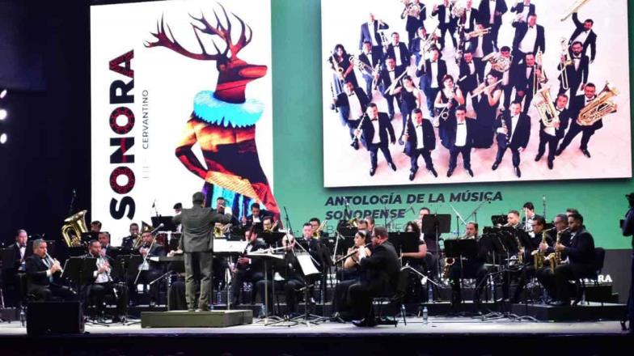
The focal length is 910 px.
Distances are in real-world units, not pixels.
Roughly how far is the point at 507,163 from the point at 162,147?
7.26 m

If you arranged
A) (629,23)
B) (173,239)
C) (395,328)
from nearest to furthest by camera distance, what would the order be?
(395,328), (173,239), (629,23)

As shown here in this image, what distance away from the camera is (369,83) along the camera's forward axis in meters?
18.5

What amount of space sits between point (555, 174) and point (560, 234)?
4.32 metres

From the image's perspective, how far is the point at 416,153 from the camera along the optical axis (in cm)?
1823

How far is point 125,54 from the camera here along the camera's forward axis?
1978cm

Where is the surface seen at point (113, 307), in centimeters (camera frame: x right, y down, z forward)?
(-361, 229, 1612)

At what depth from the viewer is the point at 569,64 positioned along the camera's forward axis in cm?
1762

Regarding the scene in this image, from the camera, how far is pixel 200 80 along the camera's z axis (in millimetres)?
19453

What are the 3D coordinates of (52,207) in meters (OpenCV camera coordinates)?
(-5.77, 0.64, 19.80)

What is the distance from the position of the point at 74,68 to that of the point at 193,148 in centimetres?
341

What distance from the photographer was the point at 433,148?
59.5 ft

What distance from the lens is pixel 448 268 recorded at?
51.1 ft

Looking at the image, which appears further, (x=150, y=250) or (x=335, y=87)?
(x=335, y=87)

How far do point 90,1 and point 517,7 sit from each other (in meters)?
9.22

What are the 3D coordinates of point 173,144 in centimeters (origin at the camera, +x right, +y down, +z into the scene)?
(-308, -72, 1947)

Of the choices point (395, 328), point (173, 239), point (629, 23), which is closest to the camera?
point (395, 328)

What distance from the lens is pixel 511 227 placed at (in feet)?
45.5

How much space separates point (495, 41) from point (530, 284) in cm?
504

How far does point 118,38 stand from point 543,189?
959 cm

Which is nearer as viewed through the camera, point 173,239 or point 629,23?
point 173,239

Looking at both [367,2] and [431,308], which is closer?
[431,308]

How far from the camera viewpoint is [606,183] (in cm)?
1752
